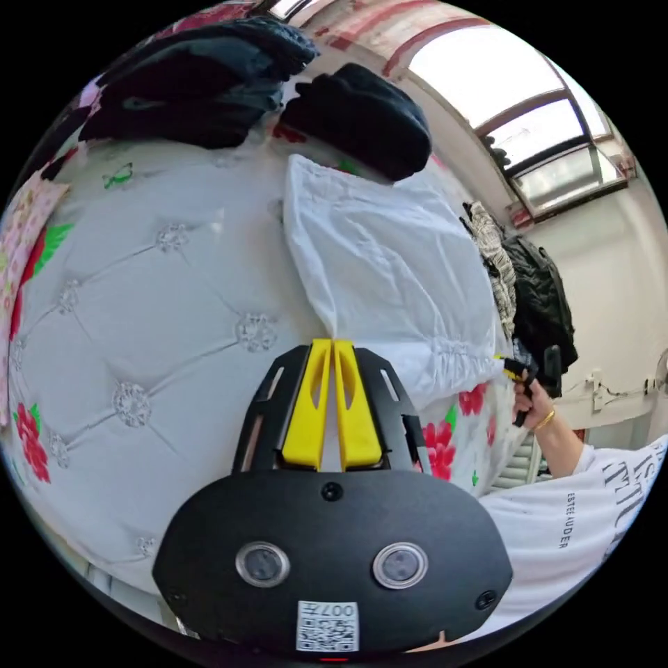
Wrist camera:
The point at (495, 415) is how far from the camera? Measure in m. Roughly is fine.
0.40
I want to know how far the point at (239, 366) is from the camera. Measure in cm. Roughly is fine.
15
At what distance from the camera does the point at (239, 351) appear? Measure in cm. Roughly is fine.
15
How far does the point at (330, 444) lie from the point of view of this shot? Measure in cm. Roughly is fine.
17
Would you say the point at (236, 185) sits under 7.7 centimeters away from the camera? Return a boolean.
false
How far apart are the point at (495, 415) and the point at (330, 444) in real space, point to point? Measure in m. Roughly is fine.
0.51
